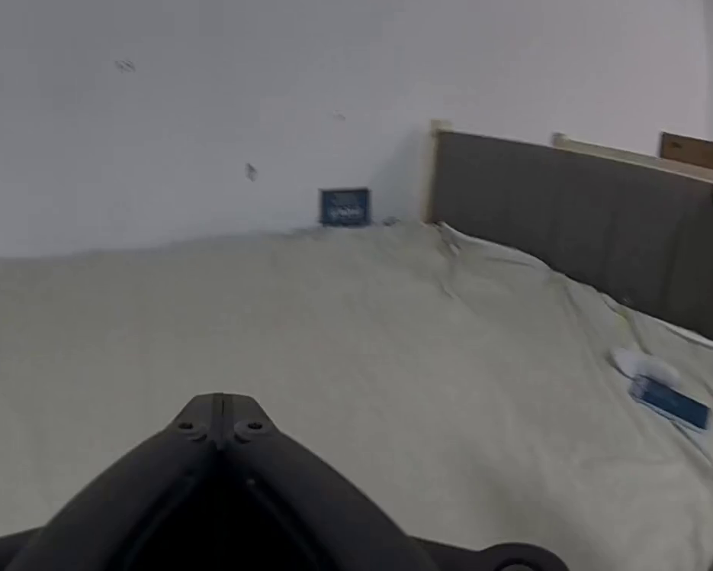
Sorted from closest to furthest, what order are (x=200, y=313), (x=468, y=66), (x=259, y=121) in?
(x=200, y=313)
(x=259, y=121)
(x=468, y=66)

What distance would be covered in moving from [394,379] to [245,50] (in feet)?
2.949

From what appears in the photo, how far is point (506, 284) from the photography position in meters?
0.954

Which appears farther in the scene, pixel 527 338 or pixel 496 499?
pixel 527 338

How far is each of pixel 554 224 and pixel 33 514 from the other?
43.02 inches

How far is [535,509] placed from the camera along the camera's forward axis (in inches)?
16.93

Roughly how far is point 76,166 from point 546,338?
110.4 centimetres

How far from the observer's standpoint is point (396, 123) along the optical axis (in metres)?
1.335

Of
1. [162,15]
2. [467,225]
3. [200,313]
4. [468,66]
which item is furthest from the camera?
[468,66]

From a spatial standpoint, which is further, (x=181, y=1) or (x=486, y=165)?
(x=486, y=165)

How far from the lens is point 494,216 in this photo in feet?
3.796

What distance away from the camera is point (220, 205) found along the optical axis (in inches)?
44.23

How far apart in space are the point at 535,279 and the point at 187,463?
997 millimetres

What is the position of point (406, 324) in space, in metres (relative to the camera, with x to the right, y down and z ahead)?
(0.090, 0.069, 0.771)

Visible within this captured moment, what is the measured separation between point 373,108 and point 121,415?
44.45 inches

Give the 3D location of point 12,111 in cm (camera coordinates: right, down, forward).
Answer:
(-80.2, -40.2, 73.3)

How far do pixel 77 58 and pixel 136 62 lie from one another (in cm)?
15.3

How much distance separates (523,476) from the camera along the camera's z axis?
18.71 inches

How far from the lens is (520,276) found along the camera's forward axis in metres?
0.984

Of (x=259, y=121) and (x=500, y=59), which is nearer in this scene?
(x=259, y=121)

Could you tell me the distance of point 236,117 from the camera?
1055 mm

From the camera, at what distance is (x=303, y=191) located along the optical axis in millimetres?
1247

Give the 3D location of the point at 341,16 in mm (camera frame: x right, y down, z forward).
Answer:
(-4, -768, 1099)
